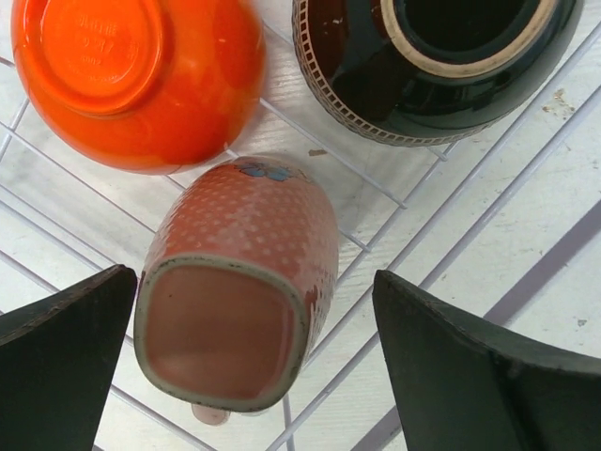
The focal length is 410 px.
### Is the orange bowl near (142, 69) on the gripper's right or left side?
The lateral correction needed for the orange bowl near (142, 69) is to the left.

### What's the distance to the orange bowl near (142, 69) from the camera position?
The z-distance from the camera to the orange bowl near (142, 69) is 14.0 centimetres.

### How far must the fingertips go to be at the mug near (236, 293)?
Right now, the mug near (236, 293) is 3.7 centimetres from the gripper tips.

